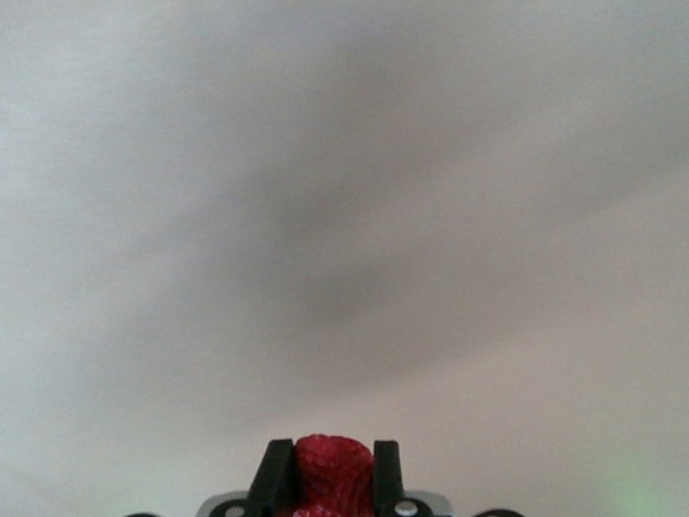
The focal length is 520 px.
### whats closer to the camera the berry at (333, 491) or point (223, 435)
The berry at (333, 491) is closest.

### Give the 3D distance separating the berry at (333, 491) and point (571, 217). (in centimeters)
19.3 cm or so.

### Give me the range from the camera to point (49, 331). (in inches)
14.2 in or so.

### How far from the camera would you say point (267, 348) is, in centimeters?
34.5 cm, roughly.

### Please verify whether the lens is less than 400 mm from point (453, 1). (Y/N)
Y.

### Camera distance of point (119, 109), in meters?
Depth: 0.262 m.

